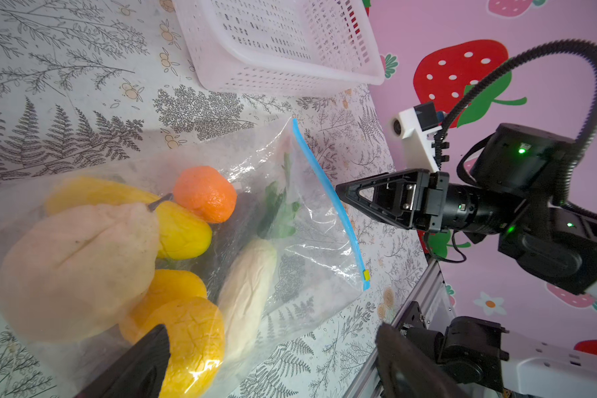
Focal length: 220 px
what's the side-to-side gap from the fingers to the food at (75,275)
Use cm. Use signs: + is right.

-11.1

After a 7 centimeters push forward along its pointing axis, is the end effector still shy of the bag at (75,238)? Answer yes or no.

No.

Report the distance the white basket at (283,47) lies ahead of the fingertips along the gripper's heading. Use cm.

42.1

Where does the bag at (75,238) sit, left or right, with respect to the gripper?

left

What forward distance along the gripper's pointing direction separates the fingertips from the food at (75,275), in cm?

3.7

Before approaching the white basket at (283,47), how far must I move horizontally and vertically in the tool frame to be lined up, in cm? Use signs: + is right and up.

(2.1, 15.2)

